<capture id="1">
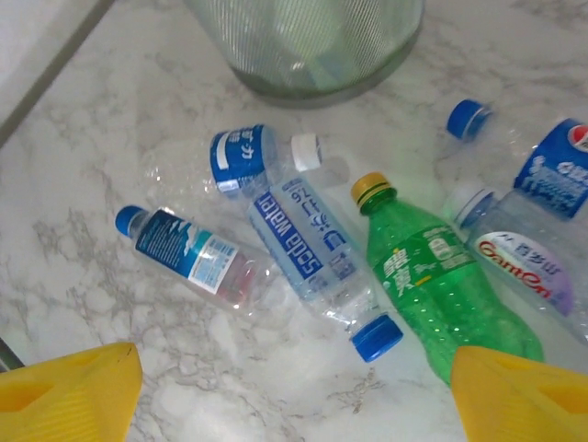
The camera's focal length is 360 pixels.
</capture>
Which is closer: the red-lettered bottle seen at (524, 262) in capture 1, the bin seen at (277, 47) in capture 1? the red-lettered bottle
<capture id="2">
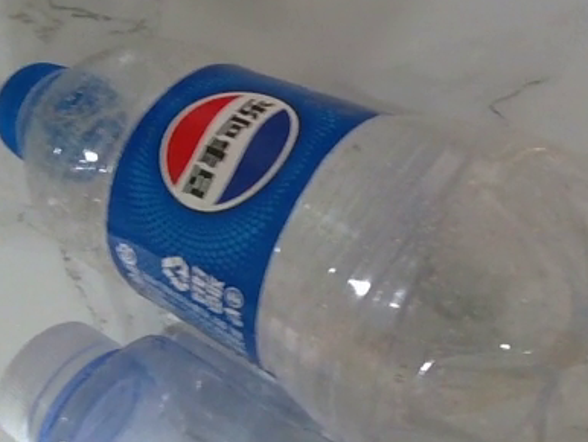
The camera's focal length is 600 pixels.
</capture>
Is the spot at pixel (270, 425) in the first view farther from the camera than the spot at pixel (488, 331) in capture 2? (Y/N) Y
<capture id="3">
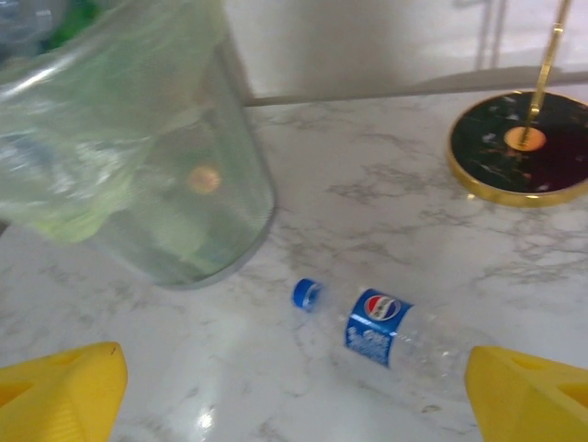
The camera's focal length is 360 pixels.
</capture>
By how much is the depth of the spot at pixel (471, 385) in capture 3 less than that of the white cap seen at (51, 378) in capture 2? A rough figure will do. 4 centimeters
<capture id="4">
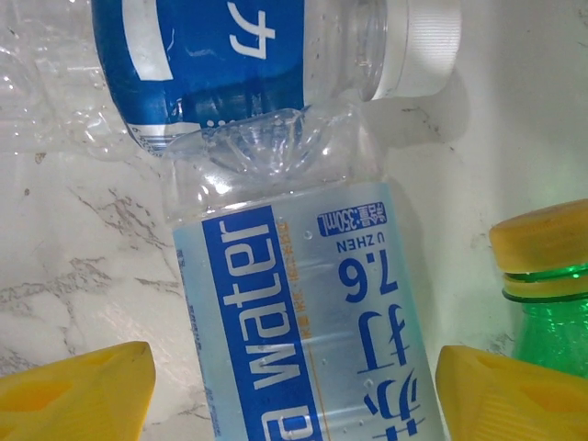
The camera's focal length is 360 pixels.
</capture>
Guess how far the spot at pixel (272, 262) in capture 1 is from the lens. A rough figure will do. 30 centimeters
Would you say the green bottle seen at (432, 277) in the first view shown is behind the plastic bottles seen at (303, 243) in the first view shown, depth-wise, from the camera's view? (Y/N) N
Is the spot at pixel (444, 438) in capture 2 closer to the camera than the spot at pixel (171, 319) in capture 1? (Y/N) Y
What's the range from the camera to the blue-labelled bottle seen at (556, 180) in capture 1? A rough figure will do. 22 centimeters
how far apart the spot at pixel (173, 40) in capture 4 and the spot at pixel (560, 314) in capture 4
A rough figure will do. 12 centimeters
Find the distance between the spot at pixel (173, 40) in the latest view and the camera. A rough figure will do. 8 centimeters
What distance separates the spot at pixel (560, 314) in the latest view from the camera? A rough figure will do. 9 centimeters
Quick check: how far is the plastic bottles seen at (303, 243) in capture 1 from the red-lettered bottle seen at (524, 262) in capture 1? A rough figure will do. 14 centimeters
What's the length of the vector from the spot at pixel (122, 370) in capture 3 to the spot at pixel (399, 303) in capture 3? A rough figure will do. 25 centimeters
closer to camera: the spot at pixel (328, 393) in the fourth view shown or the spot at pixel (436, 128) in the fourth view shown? the spot at pixel (328, 393) in the fourth view shown
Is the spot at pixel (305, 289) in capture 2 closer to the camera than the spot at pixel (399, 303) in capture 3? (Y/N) Y
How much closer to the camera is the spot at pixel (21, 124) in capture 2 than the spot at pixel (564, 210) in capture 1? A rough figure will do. 8 centimeters
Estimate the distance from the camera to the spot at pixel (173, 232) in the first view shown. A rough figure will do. 29 centimeters
